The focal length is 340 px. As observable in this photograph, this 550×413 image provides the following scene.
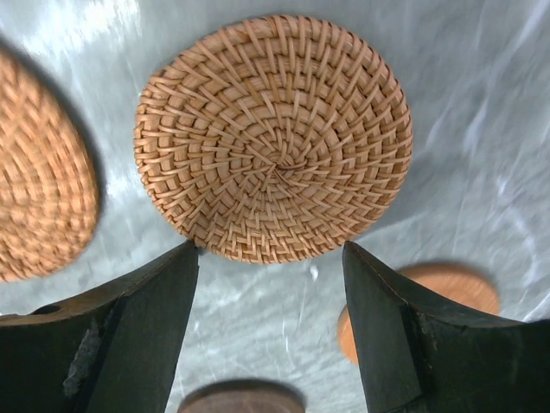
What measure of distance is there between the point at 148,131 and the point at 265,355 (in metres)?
0.15

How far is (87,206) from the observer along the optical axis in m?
0.13

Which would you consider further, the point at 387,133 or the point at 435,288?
the point at 435,288

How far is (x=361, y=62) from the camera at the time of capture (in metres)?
0.11

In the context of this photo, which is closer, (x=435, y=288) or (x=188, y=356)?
(x=435, y=288)

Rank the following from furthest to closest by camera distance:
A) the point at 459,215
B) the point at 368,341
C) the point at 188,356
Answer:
the point at 188,356
the point at 459,215
the point at 368,341

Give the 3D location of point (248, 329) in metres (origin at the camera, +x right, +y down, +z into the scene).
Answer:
(-0.015, 0.068, 0.188)

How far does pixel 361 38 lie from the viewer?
0.347ft

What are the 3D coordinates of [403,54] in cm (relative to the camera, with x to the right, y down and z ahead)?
(4.2, -5.0, 10.9)

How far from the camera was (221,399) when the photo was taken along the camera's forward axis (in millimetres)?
218

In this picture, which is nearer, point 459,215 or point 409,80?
point 409,80

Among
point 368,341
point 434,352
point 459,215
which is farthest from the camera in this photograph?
point 459,215

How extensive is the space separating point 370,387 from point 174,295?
6.9 cm

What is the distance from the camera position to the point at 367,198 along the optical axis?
0.441 ft

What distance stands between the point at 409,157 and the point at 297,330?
4.60 inches

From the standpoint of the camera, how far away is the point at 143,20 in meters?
0.10

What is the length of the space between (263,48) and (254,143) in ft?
0.10

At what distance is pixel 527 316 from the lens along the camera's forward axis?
20.1 centimetres

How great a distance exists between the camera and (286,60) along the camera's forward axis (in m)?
0.11

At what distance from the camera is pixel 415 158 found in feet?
0.43

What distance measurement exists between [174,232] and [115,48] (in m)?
0.07

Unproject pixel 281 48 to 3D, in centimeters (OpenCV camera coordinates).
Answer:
(0.2, -4.9, 10.4)

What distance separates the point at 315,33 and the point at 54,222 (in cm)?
11.7
